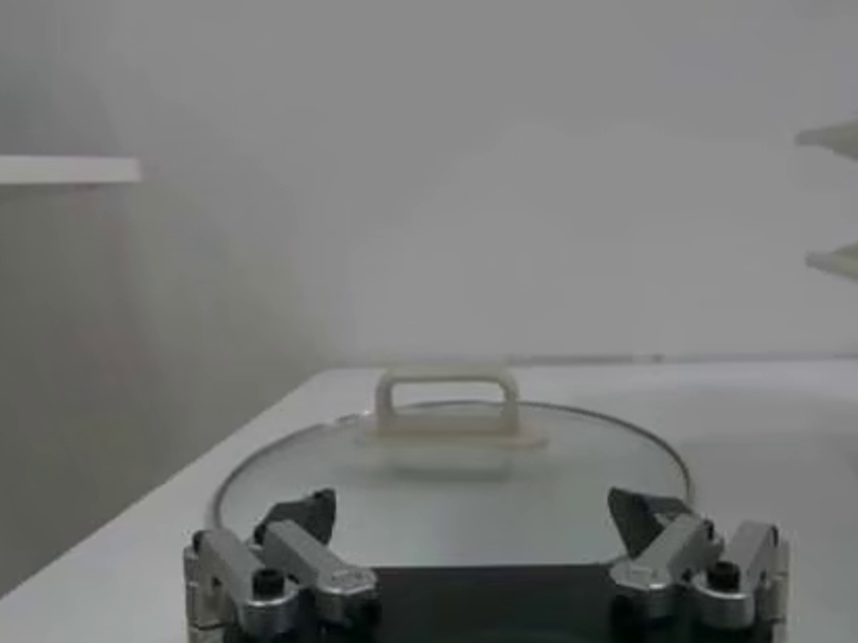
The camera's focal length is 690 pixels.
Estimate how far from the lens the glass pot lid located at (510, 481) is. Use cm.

Approx. 40.5 cm

